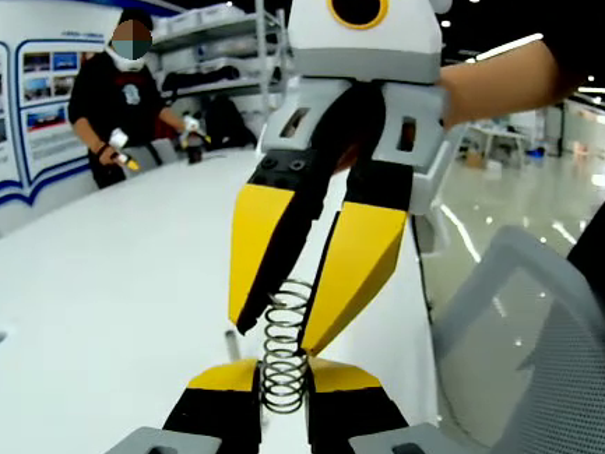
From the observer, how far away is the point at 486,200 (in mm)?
2623

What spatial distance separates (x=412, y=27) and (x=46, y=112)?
251.4 centimetres

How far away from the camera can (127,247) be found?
565 millimetres

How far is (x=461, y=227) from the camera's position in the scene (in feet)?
6.810

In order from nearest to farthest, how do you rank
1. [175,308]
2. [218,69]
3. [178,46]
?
1. [175,308]
2. [218,69]
3. [178,46]

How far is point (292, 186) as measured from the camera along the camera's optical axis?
10.2 cm

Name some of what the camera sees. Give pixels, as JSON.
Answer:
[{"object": "held spring", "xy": [284, 347]}]

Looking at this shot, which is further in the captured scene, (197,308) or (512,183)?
(512,183)

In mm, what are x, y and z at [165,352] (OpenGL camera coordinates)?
(-163, -155, -309)

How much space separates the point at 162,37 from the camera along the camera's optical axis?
2072 millimetres

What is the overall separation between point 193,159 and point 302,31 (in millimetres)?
1454

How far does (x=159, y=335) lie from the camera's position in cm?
33.4

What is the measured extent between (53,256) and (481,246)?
2.217 meters

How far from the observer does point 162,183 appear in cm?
109.4

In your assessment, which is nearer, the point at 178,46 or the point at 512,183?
the point at 178,46

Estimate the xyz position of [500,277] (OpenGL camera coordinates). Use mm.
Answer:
(222, -56, -273)

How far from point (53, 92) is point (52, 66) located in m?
0.228

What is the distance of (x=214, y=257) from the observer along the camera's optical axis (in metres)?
0.531
